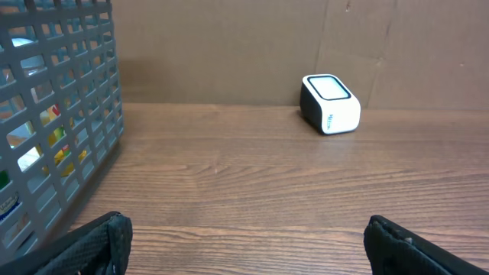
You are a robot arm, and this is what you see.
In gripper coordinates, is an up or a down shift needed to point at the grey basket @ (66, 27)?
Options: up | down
up
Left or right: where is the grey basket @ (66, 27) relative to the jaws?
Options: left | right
left
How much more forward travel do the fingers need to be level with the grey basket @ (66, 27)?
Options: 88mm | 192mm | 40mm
192mm
